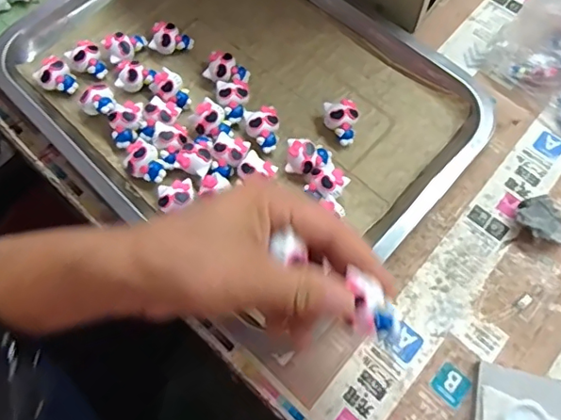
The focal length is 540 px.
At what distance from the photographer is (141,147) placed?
0.388 m

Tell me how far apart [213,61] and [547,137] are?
0.869 ft

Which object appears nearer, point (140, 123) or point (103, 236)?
point (103, 236)

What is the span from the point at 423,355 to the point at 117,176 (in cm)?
24.4

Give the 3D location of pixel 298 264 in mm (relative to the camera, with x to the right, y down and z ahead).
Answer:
(8, 25, 281)

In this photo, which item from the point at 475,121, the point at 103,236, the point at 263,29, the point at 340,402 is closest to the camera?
the point at 103,236

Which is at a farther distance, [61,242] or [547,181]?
[547,181]

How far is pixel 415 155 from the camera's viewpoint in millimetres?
408

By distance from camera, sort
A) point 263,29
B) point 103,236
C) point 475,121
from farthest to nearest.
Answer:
point 263,29
point 475,121
point 103,236

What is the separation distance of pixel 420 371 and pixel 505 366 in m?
0.053

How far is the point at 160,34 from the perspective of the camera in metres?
0.423

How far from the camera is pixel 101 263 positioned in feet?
0.848

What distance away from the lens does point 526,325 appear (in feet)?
1.220

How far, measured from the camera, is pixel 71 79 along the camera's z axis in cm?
42.1

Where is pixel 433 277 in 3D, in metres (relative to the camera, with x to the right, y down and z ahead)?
(0.103, 0.042, 0.381)

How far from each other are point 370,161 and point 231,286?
18.7cm

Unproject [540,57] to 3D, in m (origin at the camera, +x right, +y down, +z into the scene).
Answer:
(0.201, -0.119, 0.410)

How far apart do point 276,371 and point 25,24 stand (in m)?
0.345

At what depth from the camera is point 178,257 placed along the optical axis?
25.6 centimetres

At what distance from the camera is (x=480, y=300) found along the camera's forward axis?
1.235ft

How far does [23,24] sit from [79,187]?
0.525ft

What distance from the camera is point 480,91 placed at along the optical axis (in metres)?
0.411

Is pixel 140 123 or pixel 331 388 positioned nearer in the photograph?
pixel 331 388
